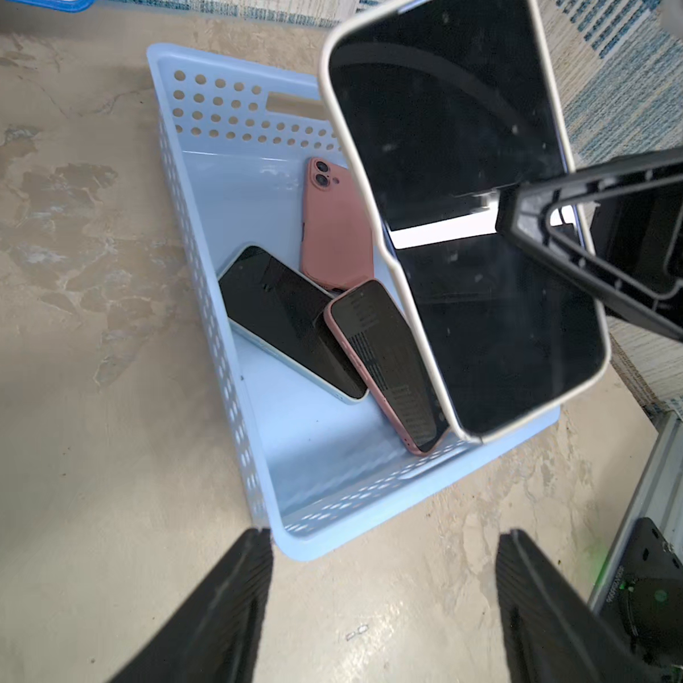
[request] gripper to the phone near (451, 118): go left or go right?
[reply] right
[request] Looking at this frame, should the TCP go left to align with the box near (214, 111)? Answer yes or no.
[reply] yes
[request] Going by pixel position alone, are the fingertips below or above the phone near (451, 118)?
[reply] below
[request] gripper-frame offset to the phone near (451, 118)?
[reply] 1.9 cm right, 9.0 cm up and 7.1 cm forward
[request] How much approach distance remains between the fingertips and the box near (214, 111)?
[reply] 28.7 cm
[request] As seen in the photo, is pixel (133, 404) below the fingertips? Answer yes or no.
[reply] no
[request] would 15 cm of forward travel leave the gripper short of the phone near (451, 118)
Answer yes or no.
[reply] no
